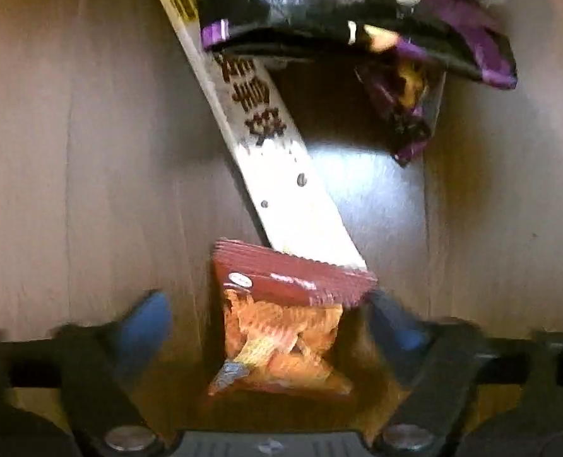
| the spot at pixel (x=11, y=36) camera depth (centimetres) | 16.6 |
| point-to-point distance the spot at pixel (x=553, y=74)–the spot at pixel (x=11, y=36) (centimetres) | 24.4 |
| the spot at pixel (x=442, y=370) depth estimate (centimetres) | 8.3 |
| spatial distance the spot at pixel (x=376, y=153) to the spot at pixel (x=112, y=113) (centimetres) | 10.3 |
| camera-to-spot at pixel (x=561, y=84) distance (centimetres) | 18.7 |
